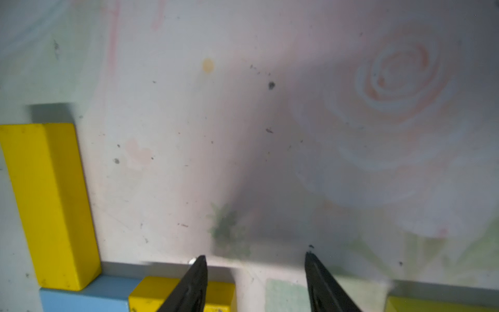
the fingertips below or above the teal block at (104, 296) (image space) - above
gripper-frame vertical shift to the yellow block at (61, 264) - down 0.8cm
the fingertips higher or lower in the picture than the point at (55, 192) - lower
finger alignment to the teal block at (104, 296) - left 8.7cm, down 2.5cm
